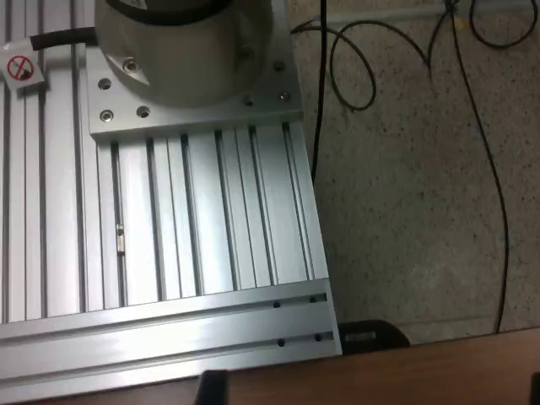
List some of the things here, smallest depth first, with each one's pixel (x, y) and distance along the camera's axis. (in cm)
- black plastic part: [192, 15], 35.1 cm
- small metal slot nut: [120, 228], 42.4 cm
- black plastic part: [87, 35], 43.9 cm
- black plastic part: [369, 336], 75.5 cm

